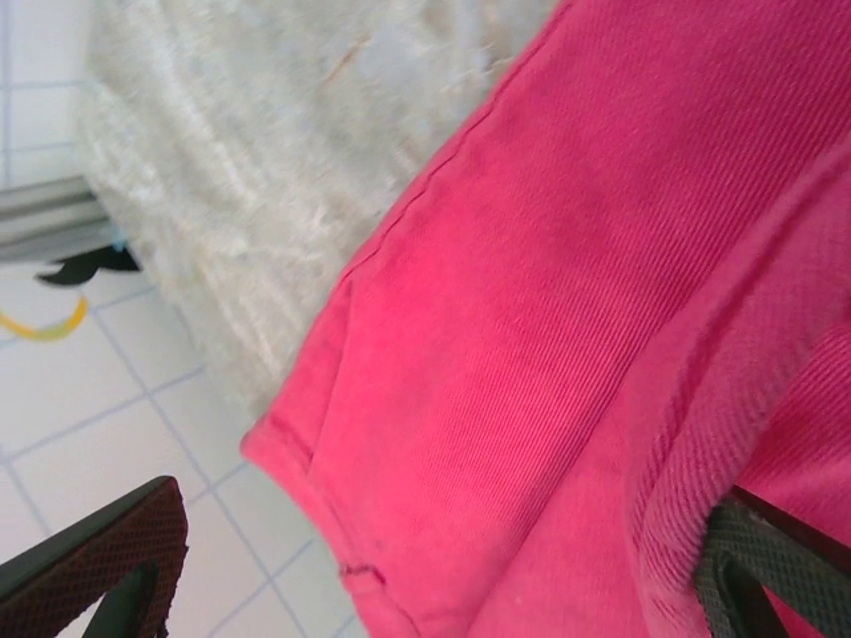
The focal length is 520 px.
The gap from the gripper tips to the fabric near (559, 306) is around 8.1 centimeters.
